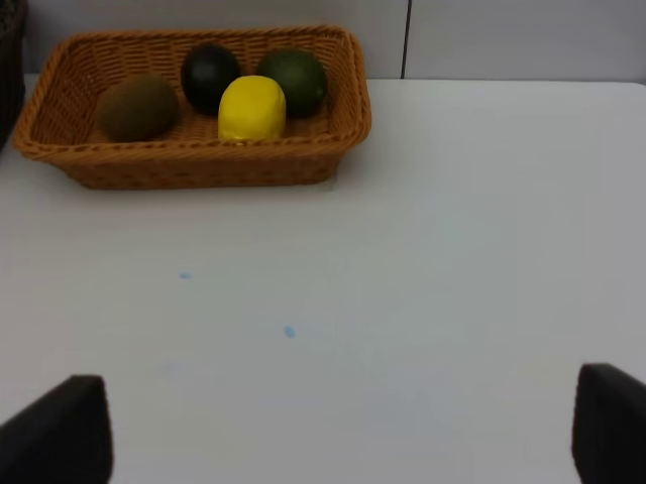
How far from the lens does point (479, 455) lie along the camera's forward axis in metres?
0.37

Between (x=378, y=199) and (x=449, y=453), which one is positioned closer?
(x=449, y=453)

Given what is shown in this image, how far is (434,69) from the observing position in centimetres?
65.7

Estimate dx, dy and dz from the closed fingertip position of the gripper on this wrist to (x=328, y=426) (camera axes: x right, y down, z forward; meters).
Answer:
(-0.001, 0.084, 0.268)

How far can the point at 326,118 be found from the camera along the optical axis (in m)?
0.61

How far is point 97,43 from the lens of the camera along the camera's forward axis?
0.61 metres

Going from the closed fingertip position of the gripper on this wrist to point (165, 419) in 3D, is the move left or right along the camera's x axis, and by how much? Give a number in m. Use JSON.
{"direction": "left", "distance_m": 0.106}

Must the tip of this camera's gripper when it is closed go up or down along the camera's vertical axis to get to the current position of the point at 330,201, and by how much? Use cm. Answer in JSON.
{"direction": "up", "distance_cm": 7.0}

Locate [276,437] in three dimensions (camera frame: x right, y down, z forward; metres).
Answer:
(-0.030, 0.120, 0.384)

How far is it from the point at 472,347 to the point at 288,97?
294 millimetres

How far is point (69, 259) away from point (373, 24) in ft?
1.23

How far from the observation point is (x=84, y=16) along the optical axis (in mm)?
633

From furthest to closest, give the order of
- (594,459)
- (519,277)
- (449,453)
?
(519,277) > (449,453) > (594,459)

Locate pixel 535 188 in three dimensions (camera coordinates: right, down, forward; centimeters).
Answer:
(18.9, -5.2, 54.3)

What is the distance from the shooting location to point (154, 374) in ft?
1.36

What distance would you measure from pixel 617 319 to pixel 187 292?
0.32 m

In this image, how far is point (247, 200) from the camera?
1.755ft

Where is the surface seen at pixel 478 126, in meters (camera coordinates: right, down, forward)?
(0.154, -0.119, 0.606)

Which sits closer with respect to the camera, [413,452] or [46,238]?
[413,452]

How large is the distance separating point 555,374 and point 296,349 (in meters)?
0.18

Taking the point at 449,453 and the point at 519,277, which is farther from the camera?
the point at 519,277

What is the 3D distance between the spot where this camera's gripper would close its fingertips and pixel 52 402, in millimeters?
53

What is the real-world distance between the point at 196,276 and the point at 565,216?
311 mm

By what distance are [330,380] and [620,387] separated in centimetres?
31.7

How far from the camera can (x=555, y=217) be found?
518 mm

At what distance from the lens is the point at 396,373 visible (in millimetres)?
414

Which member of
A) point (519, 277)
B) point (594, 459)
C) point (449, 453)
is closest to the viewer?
point (594, 459)
